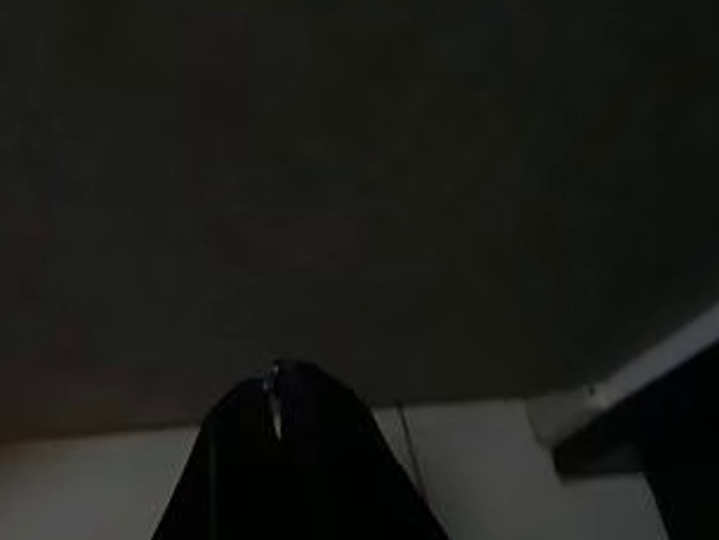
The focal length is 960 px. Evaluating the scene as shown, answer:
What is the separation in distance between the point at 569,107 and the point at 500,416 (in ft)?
1.771

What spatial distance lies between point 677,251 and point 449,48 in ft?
1.047

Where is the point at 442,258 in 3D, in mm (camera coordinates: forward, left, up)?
(576, -47, 8)

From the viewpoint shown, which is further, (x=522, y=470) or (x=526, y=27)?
(x=522, y=470)

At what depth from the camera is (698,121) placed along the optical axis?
1.643ft

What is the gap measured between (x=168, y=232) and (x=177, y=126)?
92 millimetres

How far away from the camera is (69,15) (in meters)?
0.321

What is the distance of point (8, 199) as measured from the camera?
1.346 feet

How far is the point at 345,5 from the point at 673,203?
0.297m

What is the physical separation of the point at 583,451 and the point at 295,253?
18.48 inches

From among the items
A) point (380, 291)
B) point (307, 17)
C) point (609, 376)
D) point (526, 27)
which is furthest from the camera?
point (609, 376)

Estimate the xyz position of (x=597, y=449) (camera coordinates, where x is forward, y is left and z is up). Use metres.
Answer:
(0.884, -0.207, -0.157)

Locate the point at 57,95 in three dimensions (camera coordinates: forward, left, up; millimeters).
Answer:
(357, 117, 69)

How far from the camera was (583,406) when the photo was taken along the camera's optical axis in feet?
2.937

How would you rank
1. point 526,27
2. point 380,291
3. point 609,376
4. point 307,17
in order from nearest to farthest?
point 307,17, point 526,27, point 380,291, point 609,376

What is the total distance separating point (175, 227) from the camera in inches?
18.53

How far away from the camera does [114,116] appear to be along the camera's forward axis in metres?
0.378

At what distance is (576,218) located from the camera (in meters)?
0.568

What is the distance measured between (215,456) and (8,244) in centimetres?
39.6

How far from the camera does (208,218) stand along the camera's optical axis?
0.469 metres

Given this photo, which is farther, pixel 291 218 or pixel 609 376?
pixel 609 376

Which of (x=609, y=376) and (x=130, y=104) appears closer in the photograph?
(x=130, y=104)

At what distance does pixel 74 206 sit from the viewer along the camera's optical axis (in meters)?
0.430
